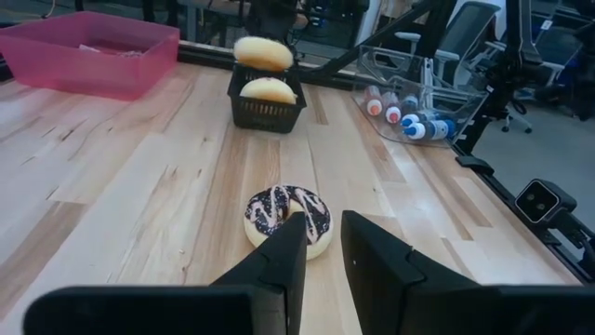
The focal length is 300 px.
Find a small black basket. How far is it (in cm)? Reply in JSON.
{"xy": [258, 114], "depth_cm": 43.8}
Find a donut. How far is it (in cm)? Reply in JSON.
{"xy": [258, 52], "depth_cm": 42.8}
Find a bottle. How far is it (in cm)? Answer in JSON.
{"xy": [430, 129], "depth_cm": 53.0}
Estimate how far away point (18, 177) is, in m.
0.285
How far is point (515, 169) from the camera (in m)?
2.625
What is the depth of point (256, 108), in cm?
42.9
